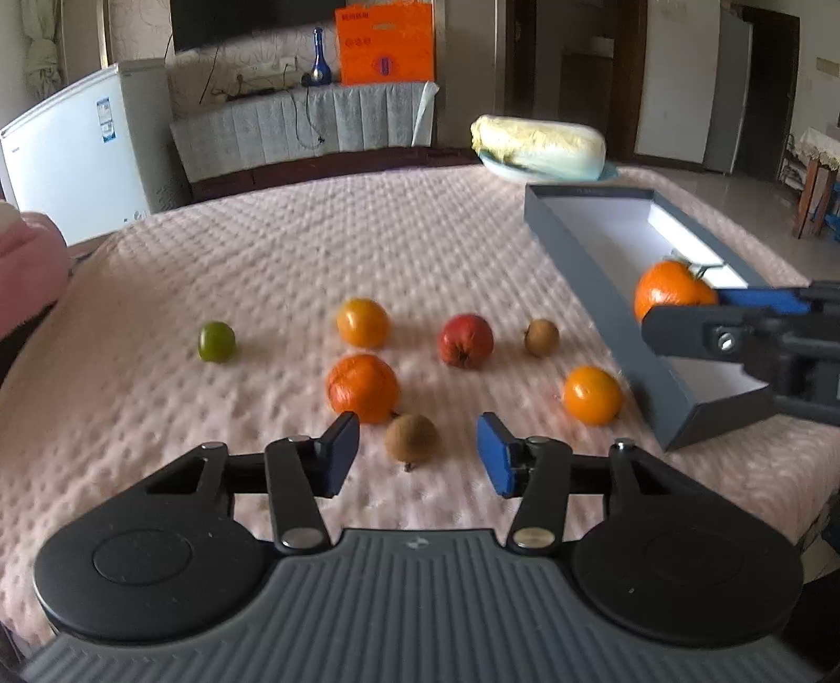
A sideways reach starts at the napa cabbage and ends at the brown kiwi-like fruit seen at column 410, row 438. Which image direction is that, left or right? Answer: left
If the brown kiwi-like fruit seen at column 410, row 438 and the napa cabbage traded places, would the napa cabbage then be on the right or left of the brown kiwi-like fruit seen at column 410, row 438 in the photo? Answer: left
If the arm drove the camera straight at either of the red apple or the napa cabbage at the same speed, which would leave more time to stop before impact? Answer: the napa cabbage
A robot ignoring depth compares the image sizes of the small brown fruit seen at column 541, row 338 and the napa cabbage. Would it overestimate or underestimate the true size of the small brown fruit seen at column 541, row 338 relative to the napa cabbage? Answer: overestimate
If you scatter-plot the objects' pixel coordinates on matplotlib's default y-up axes without inverting them, which of the red apple or the napa cabbage is plotted higher? Answer: the red apple
